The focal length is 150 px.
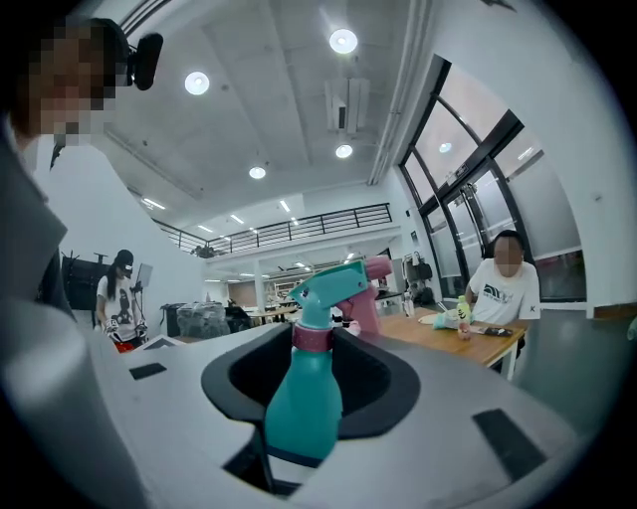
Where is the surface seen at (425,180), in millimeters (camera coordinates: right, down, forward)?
(2716, -1788, 3034)

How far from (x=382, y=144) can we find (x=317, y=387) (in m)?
4.644

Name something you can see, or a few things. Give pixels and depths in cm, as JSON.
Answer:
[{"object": "pink collar", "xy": [312, 337], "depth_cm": 9.4}]

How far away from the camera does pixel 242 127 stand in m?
2.646

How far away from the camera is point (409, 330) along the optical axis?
2.508 ft

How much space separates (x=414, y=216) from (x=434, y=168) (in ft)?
4.195

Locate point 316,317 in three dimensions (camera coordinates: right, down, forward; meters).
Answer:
(0.000, 0.046, 0.101)

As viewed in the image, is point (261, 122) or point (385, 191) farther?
point (385, 191)

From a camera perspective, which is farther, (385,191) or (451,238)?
(385,191)

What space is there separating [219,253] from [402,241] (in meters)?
6.490

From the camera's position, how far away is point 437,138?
7.218ft

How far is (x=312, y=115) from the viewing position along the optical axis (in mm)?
2729

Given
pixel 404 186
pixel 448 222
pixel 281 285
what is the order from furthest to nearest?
pixel 281 285
pixel 404 186
pixel 448 222

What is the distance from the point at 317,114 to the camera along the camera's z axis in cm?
272.0

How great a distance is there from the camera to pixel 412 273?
3.416 m

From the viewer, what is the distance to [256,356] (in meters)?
0.066

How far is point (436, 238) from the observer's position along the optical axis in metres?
3.145

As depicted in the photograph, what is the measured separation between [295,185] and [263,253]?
2.452 meters
